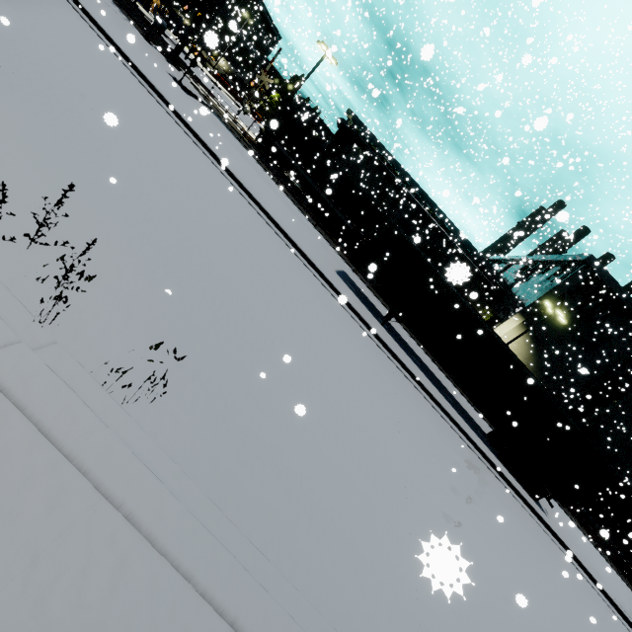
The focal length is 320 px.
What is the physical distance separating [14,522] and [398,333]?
17.5 meters

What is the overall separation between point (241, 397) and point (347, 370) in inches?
175

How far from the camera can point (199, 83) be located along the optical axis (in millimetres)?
27953

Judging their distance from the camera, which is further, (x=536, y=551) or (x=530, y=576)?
(x=536, y=551)

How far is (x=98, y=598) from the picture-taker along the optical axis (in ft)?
6.28

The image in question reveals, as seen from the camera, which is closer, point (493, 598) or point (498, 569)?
point (493, 598)

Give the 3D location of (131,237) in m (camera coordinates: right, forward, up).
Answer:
(-3.01, 5.17, 1.28)

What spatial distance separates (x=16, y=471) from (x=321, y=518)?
334cm

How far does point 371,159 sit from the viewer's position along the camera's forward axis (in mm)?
40688

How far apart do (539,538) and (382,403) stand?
9595 mm

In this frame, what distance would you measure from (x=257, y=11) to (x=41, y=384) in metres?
80.3

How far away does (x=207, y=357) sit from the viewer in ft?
15.0

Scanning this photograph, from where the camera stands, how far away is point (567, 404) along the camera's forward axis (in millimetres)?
31938

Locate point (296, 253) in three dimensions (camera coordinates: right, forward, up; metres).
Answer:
(-0.80, 13.09, 2.60)

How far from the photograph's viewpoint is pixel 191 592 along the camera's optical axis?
7.52 ft

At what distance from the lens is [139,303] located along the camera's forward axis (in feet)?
14.0

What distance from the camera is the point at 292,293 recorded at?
372 inches

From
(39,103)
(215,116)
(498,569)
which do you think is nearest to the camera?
(39,103)

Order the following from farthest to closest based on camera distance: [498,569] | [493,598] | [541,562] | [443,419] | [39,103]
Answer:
[443,419] > [541,562] > [498,569] > [493,598] > [39,103]

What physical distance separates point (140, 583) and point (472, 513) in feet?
29.7

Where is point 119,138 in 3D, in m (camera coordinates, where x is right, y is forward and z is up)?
(-4.64, 7.48, 4.20)

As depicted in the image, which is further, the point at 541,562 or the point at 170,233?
the point at 541,562

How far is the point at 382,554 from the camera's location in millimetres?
4594
